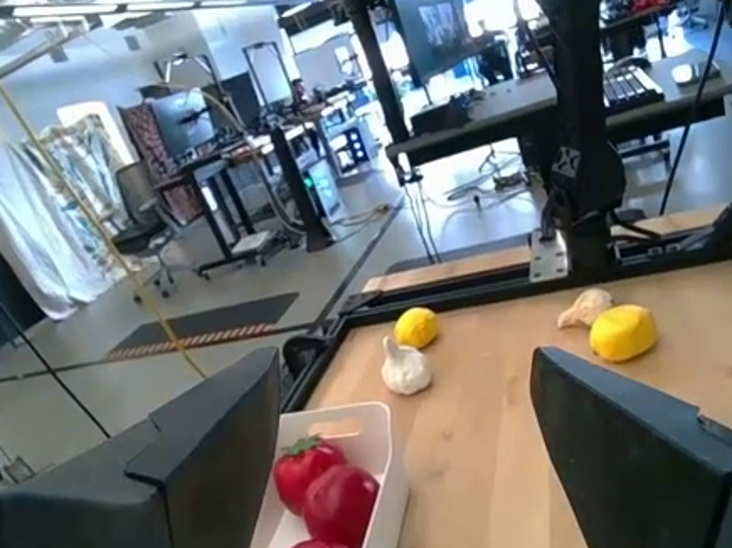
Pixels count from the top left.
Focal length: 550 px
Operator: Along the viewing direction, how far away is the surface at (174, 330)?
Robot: 13.2 ft.
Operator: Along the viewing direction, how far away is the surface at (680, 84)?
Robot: 3.8 ft.
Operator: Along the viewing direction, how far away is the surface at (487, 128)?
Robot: 4.2 ft.
